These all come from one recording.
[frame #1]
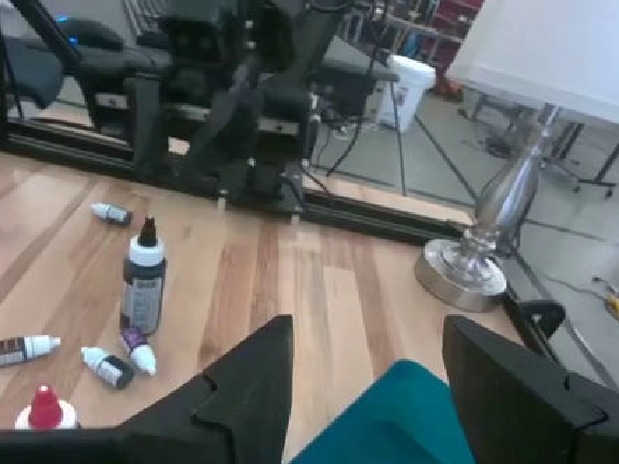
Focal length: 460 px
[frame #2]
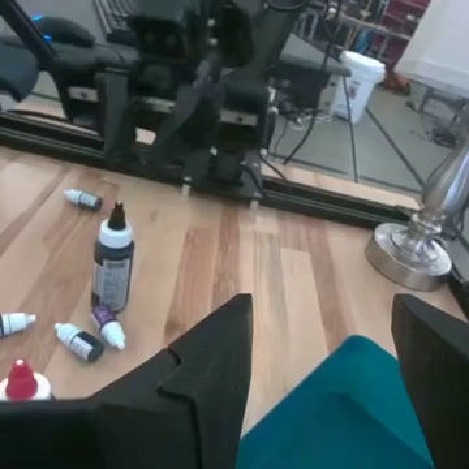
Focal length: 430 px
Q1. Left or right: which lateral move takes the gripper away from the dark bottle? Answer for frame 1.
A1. right

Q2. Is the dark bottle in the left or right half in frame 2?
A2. left

